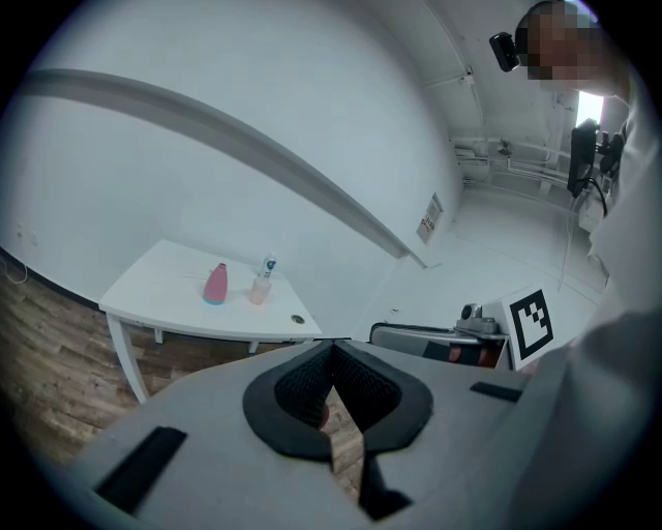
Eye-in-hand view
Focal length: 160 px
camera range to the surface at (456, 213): 6.9 feet
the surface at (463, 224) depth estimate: 6.5 feet
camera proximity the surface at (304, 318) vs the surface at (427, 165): the surface at (304, 318)
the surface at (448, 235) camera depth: 7.0 feet
